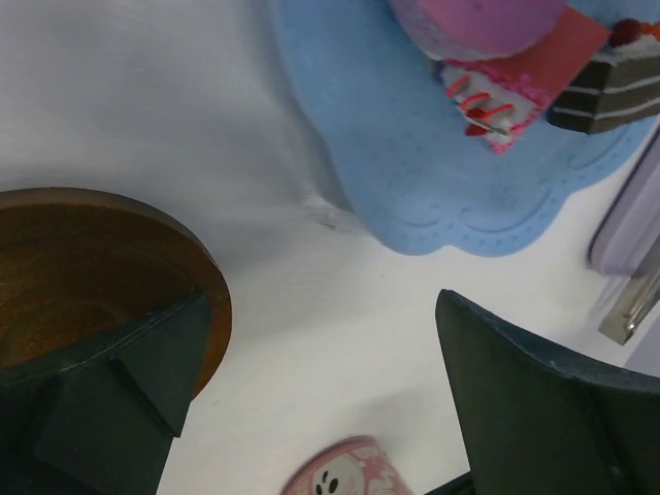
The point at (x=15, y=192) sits 111 mm from the camera.
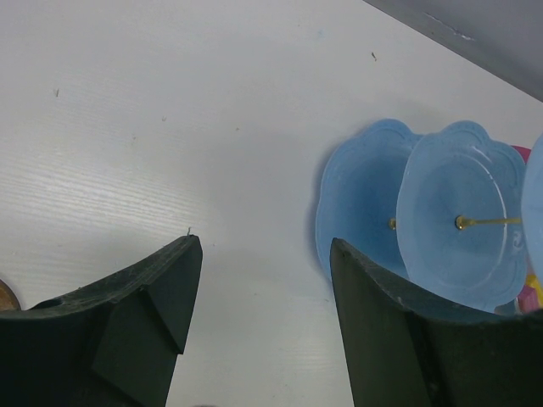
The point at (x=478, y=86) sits 527 mm from the camera.
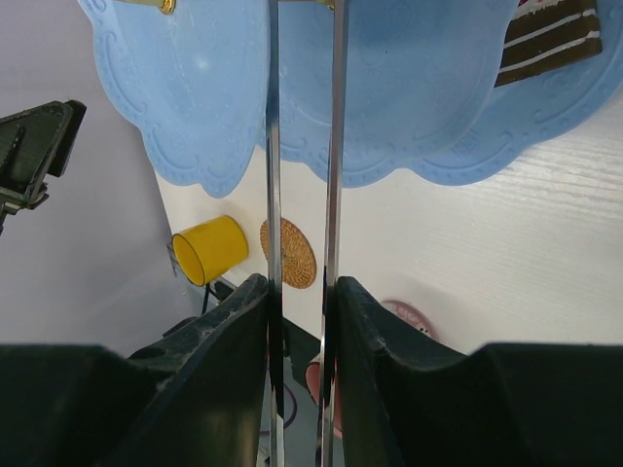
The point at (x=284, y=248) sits 519 mm from the camera.
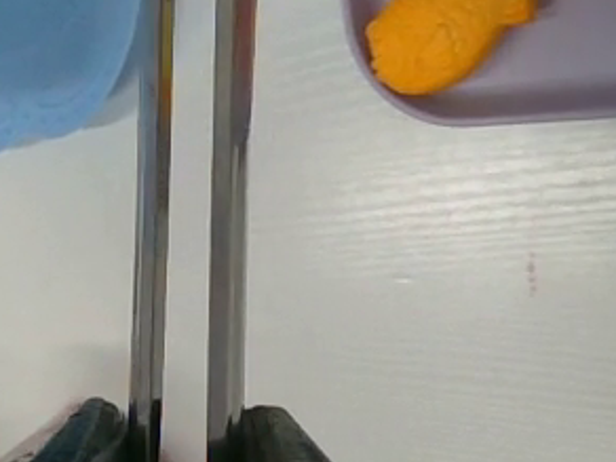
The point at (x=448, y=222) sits 291 mm from the camera.
